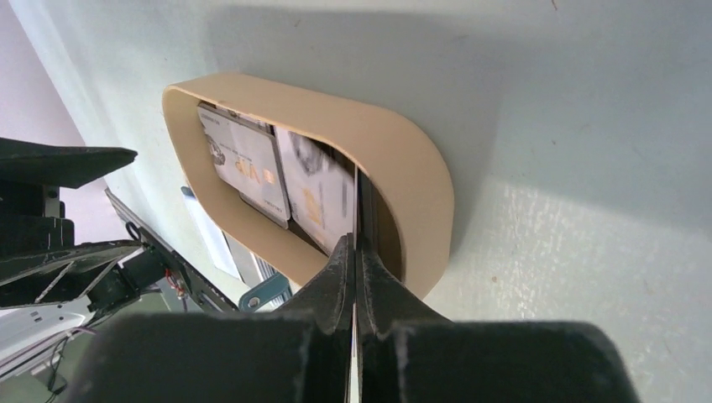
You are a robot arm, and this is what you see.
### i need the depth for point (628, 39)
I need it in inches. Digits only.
3.7

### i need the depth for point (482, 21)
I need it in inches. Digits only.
4.6

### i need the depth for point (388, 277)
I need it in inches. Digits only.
3.9

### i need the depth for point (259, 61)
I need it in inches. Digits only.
8.2

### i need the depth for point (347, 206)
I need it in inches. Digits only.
6.6

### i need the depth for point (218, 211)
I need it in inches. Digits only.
10.2

